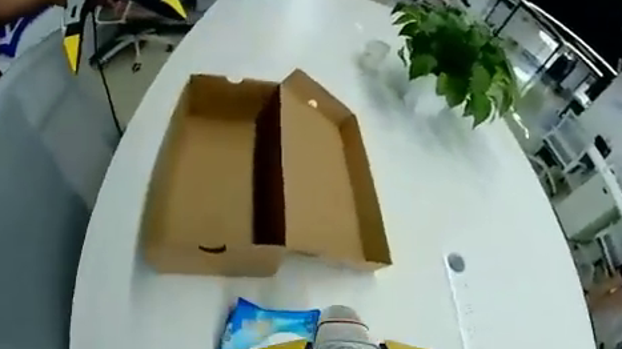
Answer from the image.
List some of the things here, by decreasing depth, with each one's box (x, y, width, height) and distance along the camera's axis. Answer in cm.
clear glass cup: [358, 40, 32, 33], 73.3 cm
green potted plant: [393, 4, 126, 123], 53.5 cm
brown cardboard box: [143, 71, 249, 205], 41.1 cm

